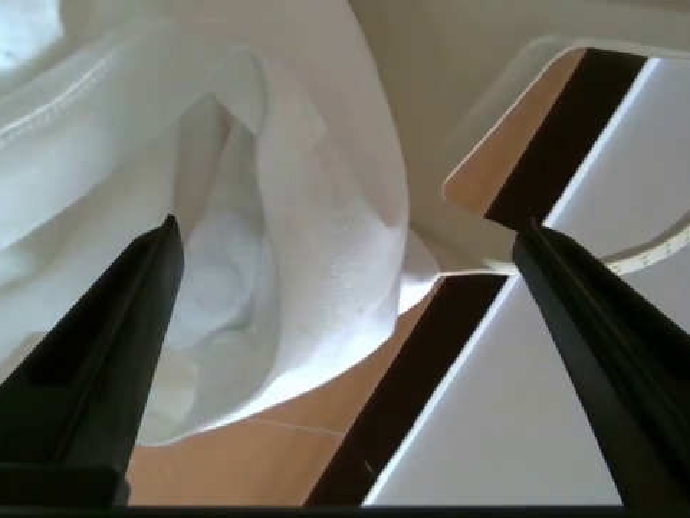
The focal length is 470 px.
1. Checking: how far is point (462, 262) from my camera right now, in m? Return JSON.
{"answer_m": 0.198}
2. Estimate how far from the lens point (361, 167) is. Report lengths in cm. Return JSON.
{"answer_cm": 15.1}
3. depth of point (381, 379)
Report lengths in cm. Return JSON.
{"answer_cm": 76.0}
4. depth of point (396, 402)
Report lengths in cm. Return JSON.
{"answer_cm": 74.0}
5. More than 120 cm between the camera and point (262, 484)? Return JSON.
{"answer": false}
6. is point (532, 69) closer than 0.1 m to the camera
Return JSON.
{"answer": false}
